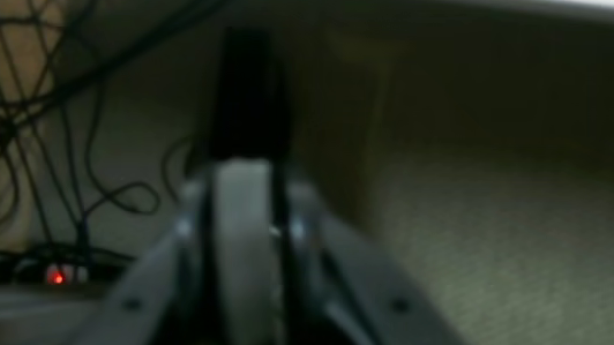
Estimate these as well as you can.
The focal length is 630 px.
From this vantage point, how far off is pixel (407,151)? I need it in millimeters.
924 millimeters

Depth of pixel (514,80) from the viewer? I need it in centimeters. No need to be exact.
94 centimeters

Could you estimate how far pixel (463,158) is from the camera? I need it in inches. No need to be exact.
36 inches

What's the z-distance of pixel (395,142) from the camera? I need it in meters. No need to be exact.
0.93 meters

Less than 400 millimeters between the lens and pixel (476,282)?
no

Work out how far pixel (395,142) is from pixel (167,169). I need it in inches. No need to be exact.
13 inches

